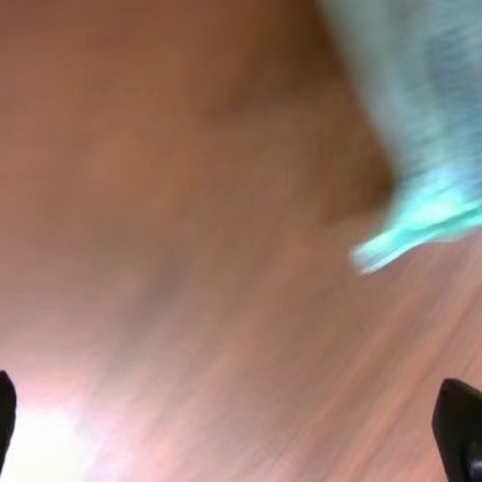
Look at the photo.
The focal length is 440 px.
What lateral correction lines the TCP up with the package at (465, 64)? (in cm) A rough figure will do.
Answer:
Right: 9 cm
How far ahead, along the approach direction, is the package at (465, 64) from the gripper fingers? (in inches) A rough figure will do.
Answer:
About 4 in
